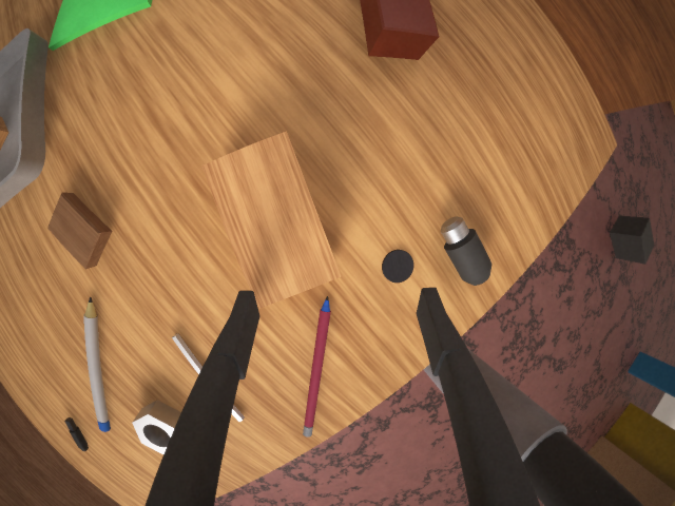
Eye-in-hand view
Depth order question: does the plug at 466,251 come after the block at 271,219 going away from the camera? Yep.
Give me the range from the camera to the coin at 398,266. [centimeters] Roughly 18.9 centimeters.
the nut at 158,417 further than 40 centimeters from cam Nope.
What's the camera's distance to the pen at 316,367? [centimeters] Roughly 18.5 centimeters.
